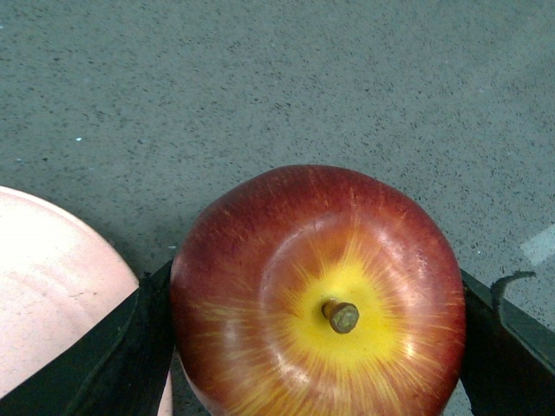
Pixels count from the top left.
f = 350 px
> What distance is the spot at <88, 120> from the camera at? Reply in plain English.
Looks like 0.218 m.
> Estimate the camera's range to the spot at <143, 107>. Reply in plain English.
Looks like 0.230 m.
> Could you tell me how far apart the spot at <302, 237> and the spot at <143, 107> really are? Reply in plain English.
Best guess: 0.198 m.
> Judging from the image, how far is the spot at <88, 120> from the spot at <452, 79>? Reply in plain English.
Roughly 0.297 m in a straight line.
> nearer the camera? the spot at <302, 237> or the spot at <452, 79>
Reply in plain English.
The spot at <302, 237> is closer.
